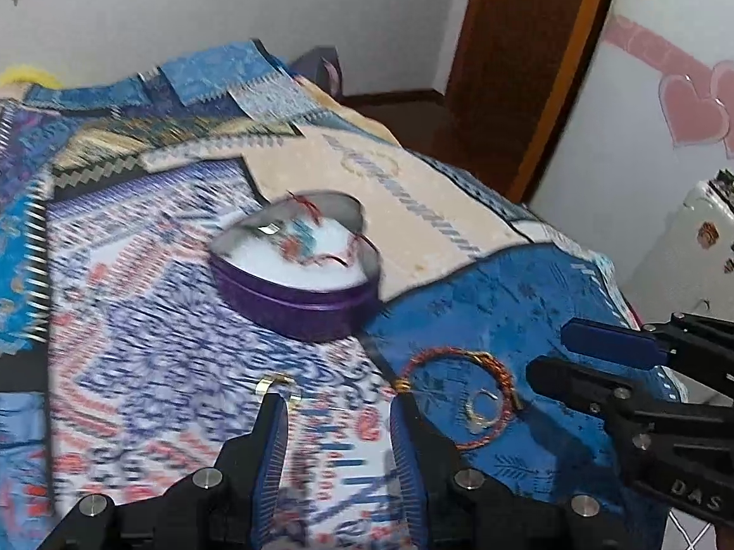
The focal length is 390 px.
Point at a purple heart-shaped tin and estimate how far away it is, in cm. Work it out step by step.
Position in the image: (299, 275)
Edges: (224, 300), (373, 245)
Size in pixels = sqrt((373 - 224)^2 + (300 - 245)^2) = 159 px
Physical size: about 9.0 cm
Distance = focal length * physical size / size in pixels = 390 * 9.0 / 159 = 22.1 cm
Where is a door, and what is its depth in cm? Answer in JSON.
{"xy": [524, 26], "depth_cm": 133.6}
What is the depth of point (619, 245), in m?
0.97
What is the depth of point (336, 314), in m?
0.20
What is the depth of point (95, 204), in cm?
24.9
